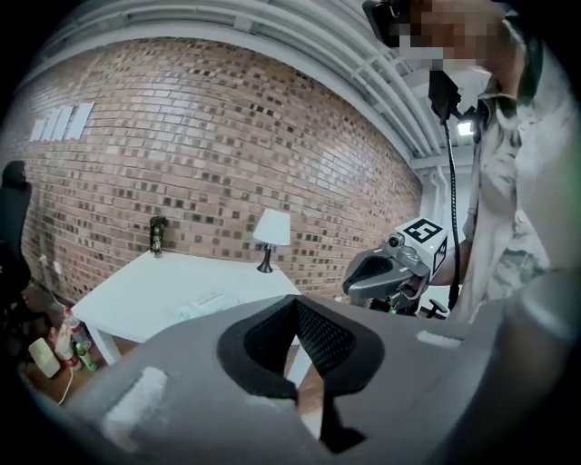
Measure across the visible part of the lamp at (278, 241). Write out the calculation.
Real span ≈ 17.4 cm
Endpoints: (259, 241), (290, 241)
Apparent span = 290 - 259 = 31 px
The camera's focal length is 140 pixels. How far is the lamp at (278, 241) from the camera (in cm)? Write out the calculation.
Depth = focal length × real span / apparent span = 140 × 17.4 / 31 = 78.6 cm
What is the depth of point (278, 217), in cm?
73.7
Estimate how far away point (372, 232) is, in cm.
136.4
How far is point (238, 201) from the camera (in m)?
0.770
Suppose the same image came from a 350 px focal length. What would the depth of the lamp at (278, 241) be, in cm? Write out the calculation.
Depth = focal length × real span / apparent span = 350 × 17.4 / 31 = 196.5 cm
